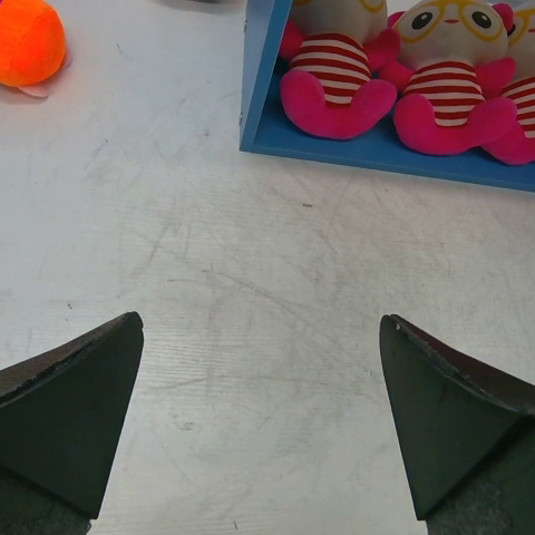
Input: If the robot turned its wrist camera as little as possible so that the peach-headed toy at [451, 71] ended up dead centre, would it turn right or left?
Output: Right
Input: Would the NumPy slice img[:, :img.shape[1] // 2] include the peach-headed toy at [451, 71]?
Output: No
